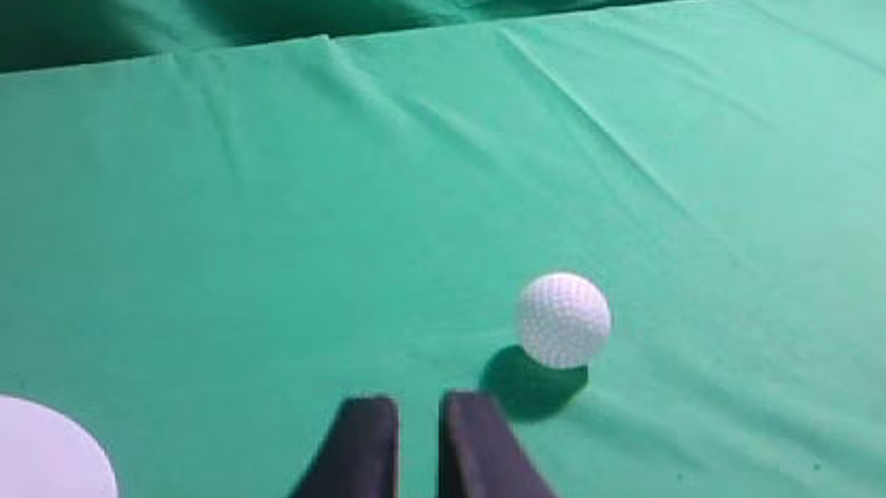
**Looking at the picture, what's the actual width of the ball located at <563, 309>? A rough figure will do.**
About 37mm

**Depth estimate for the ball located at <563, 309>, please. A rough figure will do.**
About 423mm

